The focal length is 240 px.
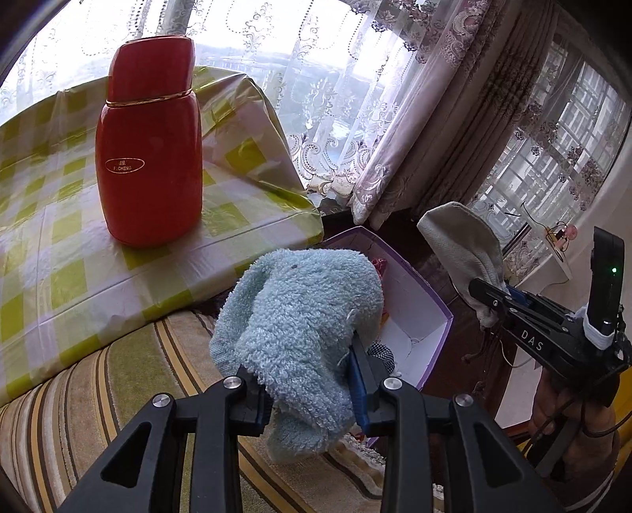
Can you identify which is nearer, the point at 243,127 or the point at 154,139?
the point at 154,139

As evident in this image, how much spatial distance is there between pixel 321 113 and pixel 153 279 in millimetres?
900

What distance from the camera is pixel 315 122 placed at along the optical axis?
2.759 feet

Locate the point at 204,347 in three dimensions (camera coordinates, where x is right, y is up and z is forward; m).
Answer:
(-0.085, -0.059, 0.173)

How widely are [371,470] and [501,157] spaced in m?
1.905

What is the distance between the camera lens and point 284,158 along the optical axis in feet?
1.204

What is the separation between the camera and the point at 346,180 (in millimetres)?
1280

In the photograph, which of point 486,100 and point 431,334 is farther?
point 486,100

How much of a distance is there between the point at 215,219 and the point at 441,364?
121.3cm

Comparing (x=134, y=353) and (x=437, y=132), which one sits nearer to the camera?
(x=134, y=353)

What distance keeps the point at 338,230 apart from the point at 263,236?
1.096 metres

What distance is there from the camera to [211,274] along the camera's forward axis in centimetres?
24.8

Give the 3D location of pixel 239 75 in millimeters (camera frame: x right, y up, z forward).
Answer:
(-134, 368, 328)

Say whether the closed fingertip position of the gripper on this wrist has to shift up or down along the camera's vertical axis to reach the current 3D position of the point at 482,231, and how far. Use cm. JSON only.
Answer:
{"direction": "up", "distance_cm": 7.2}

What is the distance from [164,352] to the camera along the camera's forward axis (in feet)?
0.509

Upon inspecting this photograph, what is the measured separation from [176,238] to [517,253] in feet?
6.810

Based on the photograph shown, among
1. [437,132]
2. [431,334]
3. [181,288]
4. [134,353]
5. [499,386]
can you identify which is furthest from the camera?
[499,386]

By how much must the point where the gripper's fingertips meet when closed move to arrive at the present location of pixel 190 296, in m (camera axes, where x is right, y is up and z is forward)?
(-0.125, 0.010, 0.097)

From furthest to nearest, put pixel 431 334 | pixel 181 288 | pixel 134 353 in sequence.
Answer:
pixel 431 334, pixel 181 288, pixel 134 353

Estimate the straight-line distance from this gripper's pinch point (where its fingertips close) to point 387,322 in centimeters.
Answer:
37.2

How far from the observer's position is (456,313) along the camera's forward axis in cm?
131.4

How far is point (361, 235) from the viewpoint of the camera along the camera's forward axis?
444 mm

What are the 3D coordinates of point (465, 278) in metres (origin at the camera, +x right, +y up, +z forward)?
(0.149, -0.006, 0.202)

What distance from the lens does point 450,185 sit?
54.92 inches

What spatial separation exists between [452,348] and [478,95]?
1569 millimetres

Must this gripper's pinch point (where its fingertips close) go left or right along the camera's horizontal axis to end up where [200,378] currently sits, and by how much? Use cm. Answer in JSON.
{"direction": "left", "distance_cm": 7.5}

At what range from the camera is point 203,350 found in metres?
0.169
